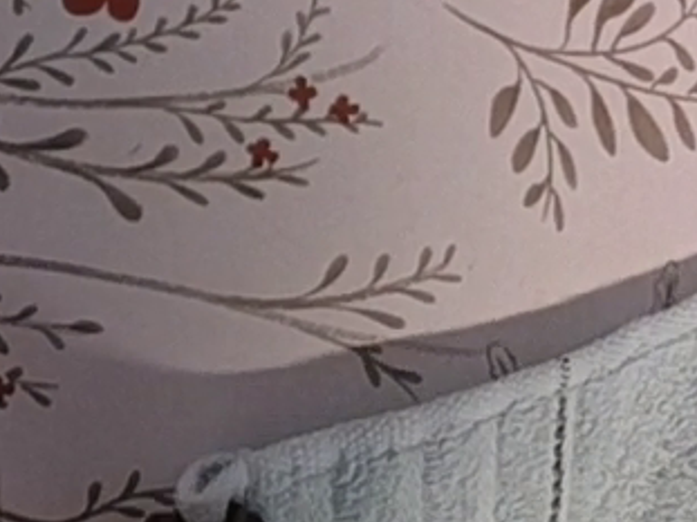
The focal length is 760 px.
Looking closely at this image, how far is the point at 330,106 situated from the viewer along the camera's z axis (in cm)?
10.7

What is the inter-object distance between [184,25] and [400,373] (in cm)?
6.0

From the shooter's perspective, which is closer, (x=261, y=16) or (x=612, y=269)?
(x=261, y=16)

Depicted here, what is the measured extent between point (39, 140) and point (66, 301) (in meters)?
0.022

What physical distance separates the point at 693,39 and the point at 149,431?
0.379 feet

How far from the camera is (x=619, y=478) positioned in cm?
13.4

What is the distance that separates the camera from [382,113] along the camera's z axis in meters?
0.110

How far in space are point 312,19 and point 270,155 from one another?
20mm

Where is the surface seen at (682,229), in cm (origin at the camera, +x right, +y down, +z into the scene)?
(6.2, -0.4, 13.4)

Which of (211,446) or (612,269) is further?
(612,269)

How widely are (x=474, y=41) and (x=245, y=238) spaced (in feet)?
0.151

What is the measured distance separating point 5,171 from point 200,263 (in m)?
0.029

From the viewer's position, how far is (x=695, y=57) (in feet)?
0.427

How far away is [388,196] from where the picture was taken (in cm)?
11.2

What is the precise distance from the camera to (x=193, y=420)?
0.107 metres

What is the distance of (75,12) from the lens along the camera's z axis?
0.092m

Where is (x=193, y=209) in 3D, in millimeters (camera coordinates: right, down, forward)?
(-21, -7, 102)

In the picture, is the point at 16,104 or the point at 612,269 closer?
the point at 16,104

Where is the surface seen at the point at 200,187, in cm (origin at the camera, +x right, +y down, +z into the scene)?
(-2.0, -1.0, 10.2)

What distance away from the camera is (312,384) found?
112 mm

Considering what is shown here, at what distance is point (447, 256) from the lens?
0.383ft
